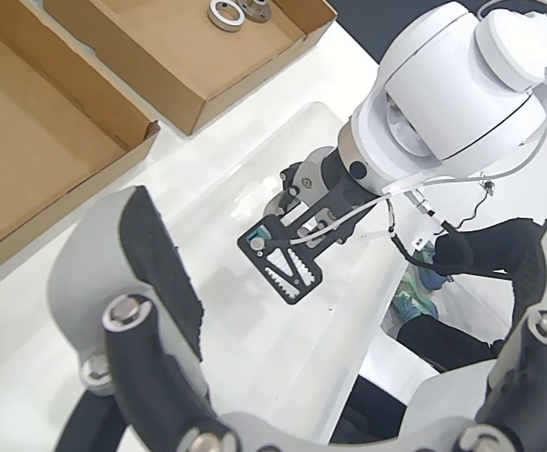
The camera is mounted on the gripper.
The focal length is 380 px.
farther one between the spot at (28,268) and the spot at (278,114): The spot at (278,114)
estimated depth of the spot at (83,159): 0.388 metres
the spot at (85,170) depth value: 0.386 metres
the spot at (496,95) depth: 0.196 metres
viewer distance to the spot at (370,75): 0.656 metres
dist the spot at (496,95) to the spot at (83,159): 0.364 metres
